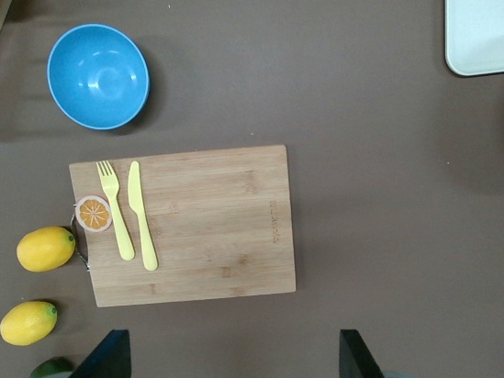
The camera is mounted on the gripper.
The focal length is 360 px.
What's the left/right, up/down, in/out move that gets the jaws onto the yellow knife at pixel (136, 194)?
a. right by 18 cm, up by 4 cm, forward by 38 cm
b. left by 18 cm, up by 4 cm, forward by 38 cm
c. left by 18 cm, down by 4 cm, forward by 38 cm
d. right by 18 cm, down by 4 cm, forward by 38 cm
b. left by 18 cm, up by 4 cm, forward by 38 cm

Please state the horizontal and vertical adjustment that aligns the gripper's axis with the wooden cutting board at pixel (217, 204).
a. right by 5 cm, down by 3 cm
b. left by 5 cm, up by 3 cm
c. left by 5 cm, down by 3 cm
d. right by 5 cm, up by 3 cm
b. left by 5 cm, up by 3 cm

how much further does the gripper need to advance to be level with the wooden cutting board at pixel (217, 204)
a. 39 cm
b. 73 cm
a. 39 cm

